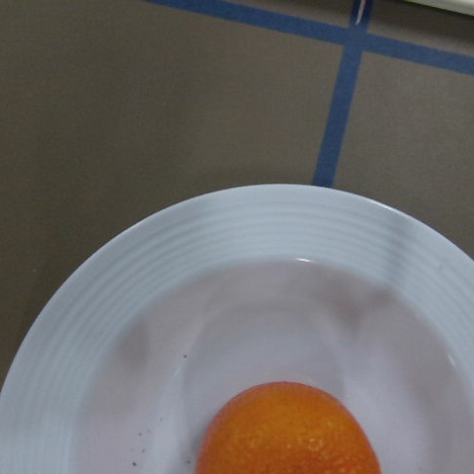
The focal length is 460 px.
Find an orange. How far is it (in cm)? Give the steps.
Position in the image: (279, 427)
Opposite edges: (208, 428), (360, 428)
Apparent span = 360 − 208 = 152 px
True span ≈ 5.6 cm
Depth = focal length × true span / apparent span = 460 × 5.6 / 152 = 16.9 cm
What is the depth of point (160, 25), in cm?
23.8
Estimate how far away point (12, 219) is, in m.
0.219
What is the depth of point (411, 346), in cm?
19.0
